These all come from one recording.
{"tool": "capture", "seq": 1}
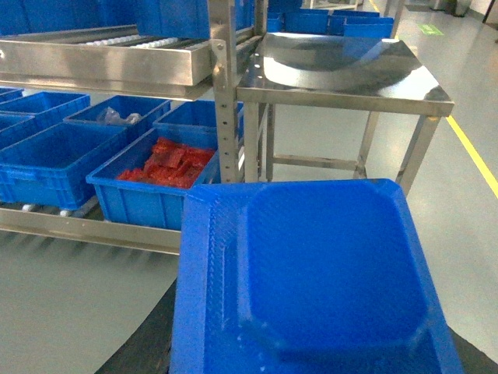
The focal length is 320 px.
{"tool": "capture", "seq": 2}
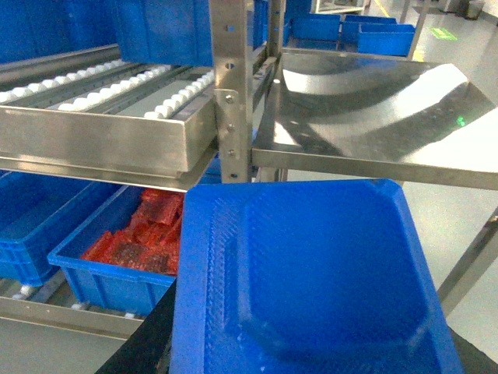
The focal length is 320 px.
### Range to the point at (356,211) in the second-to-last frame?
I'd say 6.7 cm.

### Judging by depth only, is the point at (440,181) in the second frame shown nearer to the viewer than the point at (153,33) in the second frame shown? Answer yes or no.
yes

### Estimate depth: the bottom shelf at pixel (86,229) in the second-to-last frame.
About 105.4 cm.

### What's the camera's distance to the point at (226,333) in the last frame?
I'd estimate 6.4 cm.

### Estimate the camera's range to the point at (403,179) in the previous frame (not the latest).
The depth is 92.9 cm.

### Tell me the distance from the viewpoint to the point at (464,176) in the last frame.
Looks like 55.7 cm.

